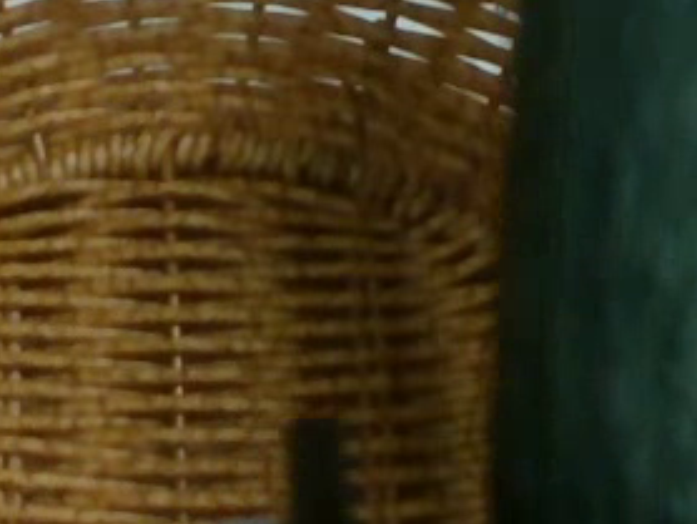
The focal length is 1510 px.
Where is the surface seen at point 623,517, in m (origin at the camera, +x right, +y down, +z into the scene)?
(0.029, 0.027, 0.161)

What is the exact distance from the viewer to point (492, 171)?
0.836 feet

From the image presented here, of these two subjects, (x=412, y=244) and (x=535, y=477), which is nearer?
(x=535, y=477)

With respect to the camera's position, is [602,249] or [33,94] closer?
[602,249]

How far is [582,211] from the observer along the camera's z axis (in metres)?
0.17

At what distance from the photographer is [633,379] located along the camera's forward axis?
0.16 metres

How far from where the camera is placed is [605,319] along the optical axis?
0.542ft

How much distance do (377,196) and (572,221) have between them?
0.09 meters

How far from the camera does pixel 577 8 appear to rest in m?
0.17

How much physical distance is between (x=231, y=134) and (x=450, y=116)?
38 mm

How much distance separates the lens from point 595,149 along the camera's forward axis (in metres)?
0.17

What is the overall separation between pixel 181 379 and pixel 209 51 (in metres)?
0.06

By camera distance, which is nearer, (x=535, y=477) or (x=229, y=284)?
(x=535, y=477)

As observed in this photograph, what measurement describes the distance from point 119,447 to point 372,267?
52 mm

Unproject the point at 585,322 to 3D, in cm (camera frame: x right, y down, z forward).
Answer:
(2.6, 0.7, 16.6)

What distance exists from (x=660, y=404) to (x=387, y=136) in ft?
0.36

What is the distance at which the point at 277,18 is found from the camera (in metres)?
0.26

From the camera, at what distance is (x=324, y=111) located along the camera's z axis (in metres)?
0.26

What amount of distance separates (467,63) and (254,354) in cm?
6.0

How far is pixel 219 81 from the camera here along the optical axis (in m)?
0.26

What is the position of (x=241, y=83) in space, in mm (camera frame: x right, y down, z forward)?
(-18, -31, 262)
